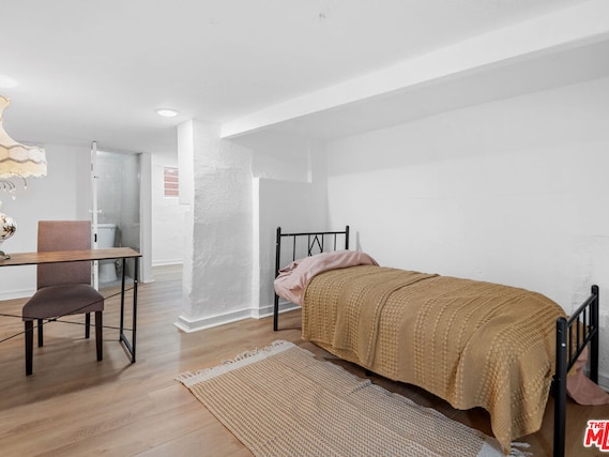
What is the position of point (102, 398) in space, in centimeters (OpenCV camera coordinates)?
(-123, 103, 203)

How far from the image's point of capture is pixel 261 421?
1.86 m

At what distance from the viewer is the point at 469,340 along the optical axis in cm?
169

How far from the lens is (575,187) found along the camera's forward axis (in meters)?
2.43

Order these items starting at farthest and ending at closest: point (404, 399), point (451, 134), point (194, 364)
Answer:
point (451, 134)
point (194, 364)
point (404, 399)

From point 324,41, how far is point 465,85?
121 centimetres

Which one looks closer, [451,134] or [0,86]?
[0,86]

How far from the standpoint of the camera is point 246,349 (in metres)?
2.79

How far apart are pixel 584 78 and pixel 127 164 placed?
556 cm

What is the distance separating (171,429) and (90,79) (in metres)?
2.18

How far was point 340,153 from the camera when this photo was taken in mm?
4075

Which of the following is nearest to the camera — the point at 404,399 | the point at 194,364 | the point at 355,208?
the point at 404,399

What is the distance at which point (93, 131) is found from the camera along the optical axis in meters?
3.62

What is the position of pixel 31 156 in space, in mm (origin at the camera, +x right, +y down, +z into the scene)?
(-1692, -444, 2065)

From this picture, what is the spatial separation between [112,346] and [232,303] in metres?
1.13

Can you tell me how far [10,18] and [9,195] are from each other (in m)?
3.71

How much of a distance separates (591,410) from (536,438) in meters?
0.53

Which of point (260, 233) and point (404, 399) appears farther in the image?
point (260, 233)

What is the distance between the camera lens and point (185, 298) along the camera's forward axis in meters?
3.29

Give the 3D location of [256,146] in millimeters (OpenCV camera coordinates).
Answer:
(-520, -883, 3650)

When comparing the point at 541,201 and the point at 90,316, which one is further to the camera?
the point at 90,316

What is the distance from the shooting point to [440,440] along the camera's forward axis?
1.72 metres

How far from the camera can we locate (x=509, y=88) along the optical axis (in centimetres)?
250
